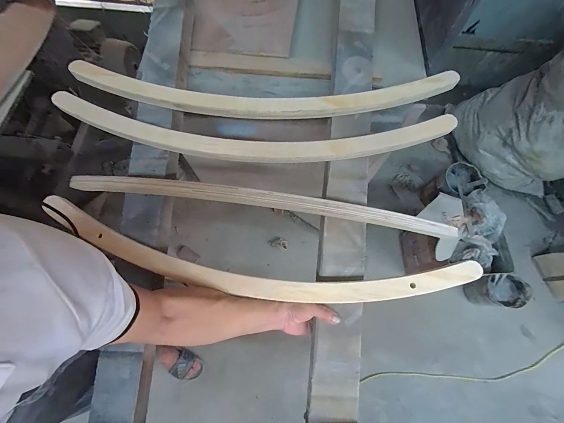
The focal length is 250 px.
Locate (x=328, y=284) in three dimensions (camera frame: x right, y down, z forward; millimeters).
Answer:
(90, 140, 474)

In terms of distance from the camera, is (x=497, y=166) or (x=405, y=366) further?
(x=497, y=166)

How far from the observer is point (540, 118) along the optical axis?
1.047 m

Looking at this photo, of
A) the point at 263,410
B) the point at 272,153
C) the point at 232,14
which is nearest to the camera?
the point at 272,153

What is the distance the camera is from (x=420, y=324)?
114.4 cm

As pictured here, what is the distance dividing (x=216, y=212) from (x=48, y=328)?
115.6cm

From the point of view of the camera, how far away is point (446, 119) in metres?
0.546

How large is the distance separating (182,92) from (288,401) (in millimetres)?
1247

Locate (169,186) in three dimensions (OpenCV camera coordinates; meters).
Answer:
(-0.217, -0.048, 0.477)

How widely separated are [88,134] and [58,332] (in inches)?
47.41

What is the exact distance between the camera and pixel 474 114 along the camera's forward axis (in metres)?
1.327

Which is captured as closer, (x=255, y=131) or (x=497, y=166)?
(x=255, y=131)

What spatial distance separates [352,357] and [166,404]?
101.1 centimetres

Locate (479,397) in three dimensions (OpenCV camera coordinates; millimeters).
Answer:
(869, 820, 1087)

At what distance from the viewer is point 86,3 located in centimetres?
145.2

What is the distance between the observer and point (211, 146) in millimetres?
530

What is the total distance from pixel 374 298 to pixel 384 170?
4.152 feet

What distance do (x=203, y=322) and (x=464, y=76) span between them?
1.914 metres

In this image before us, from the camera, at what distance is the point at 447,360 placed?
3.650 feet

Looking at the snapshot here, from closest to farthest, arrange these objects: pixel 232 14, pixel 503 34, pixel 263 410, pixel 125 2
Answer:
pixel 232 14 → pixel 263 410 → pixel 503 34 → pixel 125 2

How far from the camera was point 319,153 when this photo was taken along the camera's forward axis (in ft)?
1.718

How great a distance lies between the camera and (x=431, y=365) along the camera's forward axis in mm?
1108

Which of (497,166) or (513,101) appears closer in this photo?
(513,101)
